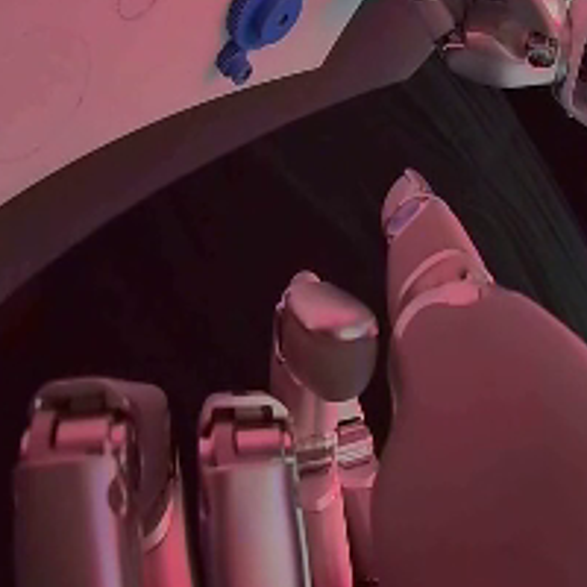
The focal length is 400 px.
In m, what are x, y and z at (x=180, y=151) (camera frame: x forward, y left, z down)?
(0.347, 0.102, -0.100)

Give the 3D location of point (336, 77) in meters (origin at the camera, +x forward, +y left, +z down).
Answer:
(0.493, -0.045, -0.224)

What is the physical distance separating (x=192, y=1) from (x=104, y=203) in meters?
0.147

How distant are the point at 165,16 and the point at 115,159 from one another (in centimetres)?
10.2

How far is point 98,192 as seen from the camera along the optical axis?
28.8 centimetres

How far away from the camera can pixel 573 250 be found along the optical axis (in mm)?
1948

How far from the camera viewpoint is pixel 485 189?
65.36 inches

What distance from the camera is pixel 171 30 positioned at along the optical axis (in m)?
0.220

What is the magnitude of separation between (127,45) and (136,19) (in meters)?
0.014

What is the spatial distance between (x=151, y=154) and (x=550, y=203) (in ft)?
7.683

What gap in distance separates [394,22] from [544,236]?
1.800m

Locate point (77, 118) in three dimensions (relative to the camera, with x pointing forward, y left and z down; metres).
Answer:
(0.211, 0.125, -0.079)

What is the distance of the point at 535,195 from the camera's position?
1921mm

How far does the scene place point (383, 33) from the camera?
1.583 ft

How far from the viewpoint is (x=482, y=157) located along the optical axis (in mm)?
1755

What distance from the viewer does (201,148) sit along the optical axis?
0.373 meters

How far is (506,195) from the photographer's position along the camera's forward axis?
174.8 centimetres
